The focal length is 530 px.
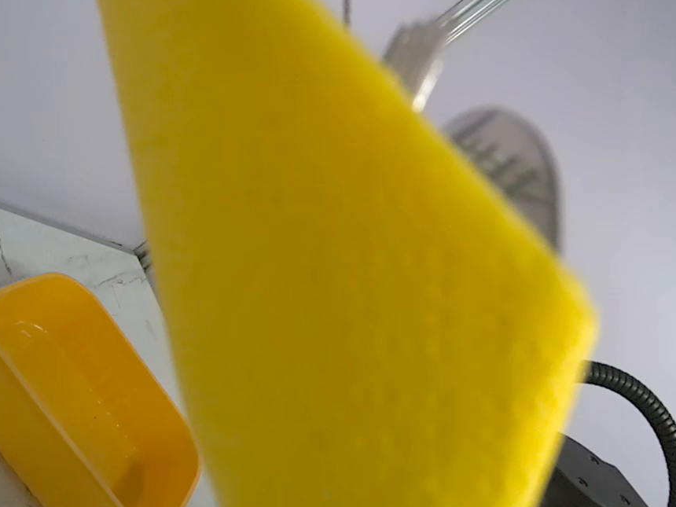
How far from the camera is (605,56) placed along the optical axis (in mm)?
784

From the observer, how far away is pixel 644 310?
28.10 inches

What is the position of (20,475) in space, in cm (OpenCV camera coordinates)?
(-25.9, 17.0, 43.8)

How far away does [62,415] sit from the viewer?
0.521m

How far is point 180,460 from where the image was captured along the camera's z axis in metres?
0.569

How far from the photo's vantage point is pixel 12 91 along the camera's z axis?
22.04 inches

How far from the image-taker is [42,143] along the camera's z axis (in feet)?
2.068

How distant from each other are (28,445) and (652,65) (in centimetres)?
87.3

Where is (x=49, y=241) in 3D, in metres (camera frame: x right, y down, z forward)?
(-0.358, -0.012, 0.676)

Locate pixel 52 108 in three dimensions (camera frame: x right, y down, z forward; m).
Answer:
(-0.313, -0.148, 0.603)

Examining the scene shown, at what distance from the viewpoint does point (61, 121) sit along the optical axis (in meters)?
0.622

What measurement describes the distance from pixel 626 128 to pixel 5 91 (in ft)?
2.559

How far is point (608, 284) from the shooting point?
28.80 inches

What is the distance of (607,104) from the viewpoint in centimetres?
77.1
